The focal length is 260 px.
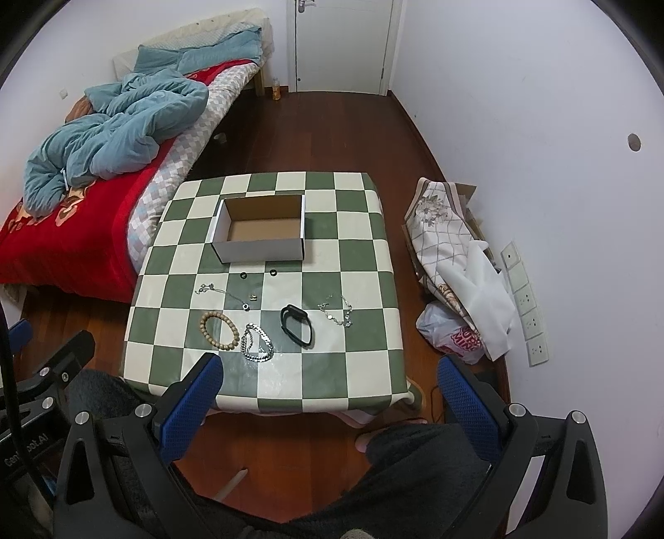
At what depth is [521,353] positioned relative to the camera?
704 millimetres

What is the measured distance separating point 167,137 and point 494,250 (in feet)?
4.377

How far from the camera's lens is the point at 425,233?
0.861 m

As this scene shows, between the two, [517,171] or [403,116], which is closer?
[517,171]

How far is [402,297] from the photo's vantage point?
1007mm

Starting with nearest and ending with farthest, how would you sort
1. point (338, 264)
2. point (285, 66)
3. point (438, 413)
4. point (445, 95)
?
1. point (338, 264)
2. point (438, 413)
3. point (445, 95)
4. point (285, 66)

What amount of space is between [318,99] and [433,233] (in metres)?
1.875

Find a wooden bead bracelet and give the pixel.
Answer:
(219, 330)

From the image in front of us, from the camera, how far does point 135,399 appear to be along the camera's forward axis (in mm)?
360

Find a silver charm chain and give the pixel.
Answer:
[337,310]

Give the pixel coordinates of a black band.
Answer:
[296, 324]

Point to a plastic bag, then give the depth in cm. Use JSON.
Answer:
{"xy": [452, 336], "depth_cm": 77.7}

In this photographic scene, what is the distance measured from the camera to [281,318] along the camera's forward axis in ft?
1.485

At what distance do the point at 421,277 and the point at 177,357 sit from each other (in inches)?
32.00

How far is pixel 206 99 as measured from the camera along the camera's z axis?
698mm

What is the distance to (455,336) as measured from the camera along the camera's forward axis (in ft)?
2.510

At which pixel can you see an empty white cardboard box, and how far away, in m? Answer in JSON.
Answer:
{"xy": [260, 231], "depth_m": 0.556}

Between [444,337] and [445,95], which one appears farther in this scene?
[445,95]

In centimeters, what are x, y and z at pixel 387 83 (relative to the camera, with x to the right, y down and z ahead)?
(56.3, -193.7, 190.4)

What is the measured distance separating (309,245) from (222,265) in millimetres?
195

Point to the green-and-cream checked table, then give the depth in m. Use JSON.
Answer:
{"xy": [353, 257], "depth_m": 0.537}

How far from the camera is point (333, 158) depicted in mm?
1431

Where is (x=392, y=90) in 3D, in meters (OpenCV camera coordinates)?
(0.603, -1.862, 1.919)
